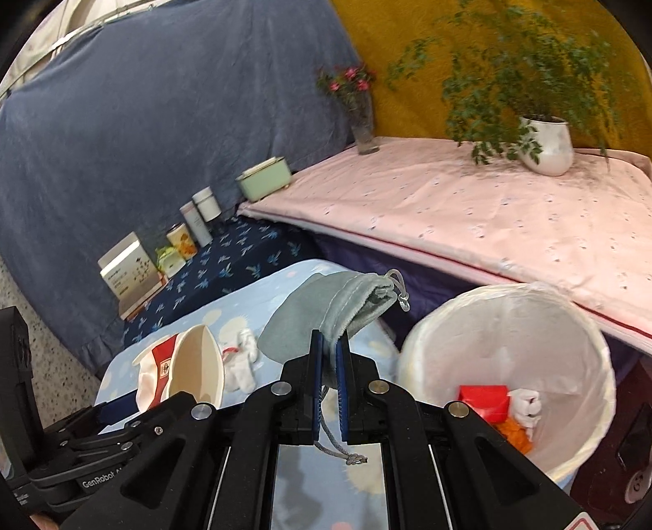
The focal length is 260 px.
Taking the grey drawstring pouch located at (x=332, y=306) as the reference, the white-lined trash bin located at (x=506, y=369) is farther away by 7 inches.
In camera coordinates, the vase located at (x=363, y=128) has a depth of 39 inches.
Looking through the camera, the red box located at (x=483, y=402) is about 12 inches away.
Looking at the pink-covered ledge located at (x=452, y=212) and point (x=154, y=261), the one further back is point (x=154, y=261).
Relative to the camera, point (x=481, y=290) sits at a depth of 11 inches.
Point (x=231, y=113) appears at a camera distance of 34 inches.
distance from the white-lined trash bin located at (x=506, y=369) to the pink-covered ledge located at (x=452, y=212) is roughly 12 inches
